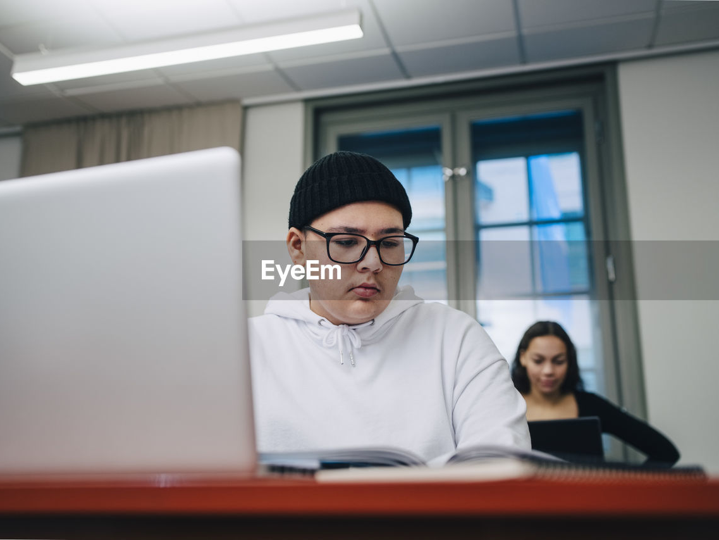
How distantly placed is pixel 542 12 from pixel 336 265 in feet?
7.17

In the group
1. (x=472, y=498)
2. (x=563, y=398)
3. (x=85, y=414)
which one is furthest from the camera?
(x=563, y=398)

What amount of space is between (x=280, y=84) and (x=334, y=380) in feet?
8.85

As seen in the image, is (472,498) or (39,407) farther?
(39,407)

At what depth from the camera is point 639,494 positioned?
0.37 metres

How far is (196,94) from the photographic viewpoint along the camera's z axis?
3.57m

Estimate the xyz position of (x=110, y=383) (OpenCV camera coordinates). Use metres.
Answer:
(-0.22, 0.10, 0.53)

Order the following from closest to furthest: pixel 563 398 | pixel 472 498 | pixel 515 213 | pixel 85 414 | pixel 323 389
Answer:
pixel 472 498 → pixel 85 414 → pixel 323 389 → pixel 563 398 → pixel 515 213

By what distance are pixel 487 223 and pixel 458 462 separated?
280 cm

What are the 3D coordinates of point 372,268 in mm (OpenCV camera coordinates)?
(25, -2, 1137)

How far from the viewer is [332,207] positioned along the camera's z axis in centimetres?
117

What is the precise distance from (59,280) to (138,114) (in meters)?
3.57

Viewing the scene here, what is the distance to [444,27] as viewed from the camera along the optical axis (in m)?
2.92

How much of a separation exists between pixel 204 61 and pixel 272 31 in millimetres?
697

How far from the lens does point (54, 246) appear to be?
1.80 ft

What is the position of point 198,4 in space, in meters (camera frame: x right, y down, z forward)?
(-0.72, -1.19, 2.74)

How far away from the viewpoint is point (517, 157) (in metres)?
3.34

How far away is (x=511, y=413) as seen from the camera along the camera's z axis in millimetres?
961

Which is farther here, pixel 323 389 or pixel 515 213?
pixel 515 213

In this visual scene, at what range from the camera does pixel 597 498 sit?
0.38m

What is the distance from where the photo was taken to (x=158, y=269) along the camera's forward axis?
20.8 inches

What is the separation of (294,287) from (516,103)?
1.59m

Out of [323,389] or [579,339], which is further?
[579,339]
